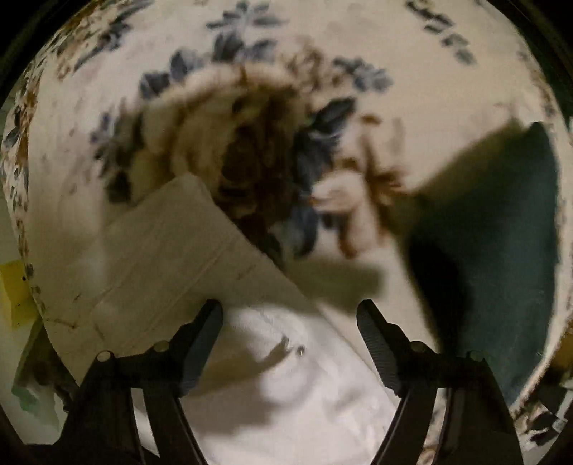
Next, the distance between point (311, 320) and point (452, 211).
[A] 0.049 m [B] 0.106 m [C] 0.023 m [D] 0.011 m
B
distance camera point (429, 224)
[A] 0.032 m [B] 0.106 m [C] 0.058 m [D] 0.195 m
B
Tell me the distance between the camera and point (311, 320).
[A] 0.111 m [B] 0.035 m [C] 0.020 m [D] 0.063 m
A
Camera distance of point (452, 211)?
[A] 0.103 m [B] 0.204 m [C] 0.404 m [D] 0.052 m
A
Along the viewing direction, how far away is point (206, 157)?
[A] 0.152 m [B] 0.100 m
B
Depth-wise, which is further back, point (202, 95) or point (350, 359)?
[A] point (202, 95) [B] point (350, 359)
B
